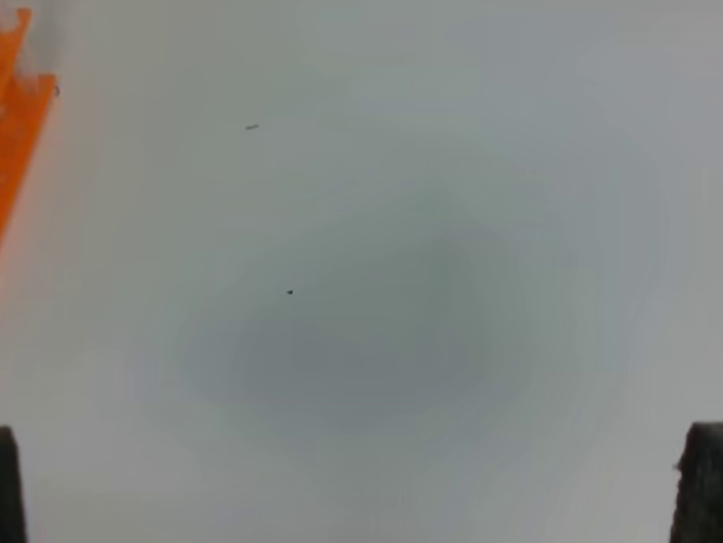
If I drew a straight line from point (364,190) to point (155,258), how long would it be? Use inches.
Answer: 5 inches
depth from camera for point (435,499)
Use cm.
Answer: 41 centimetres
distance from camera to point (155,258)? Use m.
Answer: 0.49 metres
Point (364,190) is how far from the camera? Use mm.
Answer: 515 millimetres
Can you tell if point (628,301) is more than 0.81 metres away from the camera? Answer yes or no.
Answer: no
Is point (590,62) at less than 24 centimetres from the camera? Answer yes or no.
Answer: no
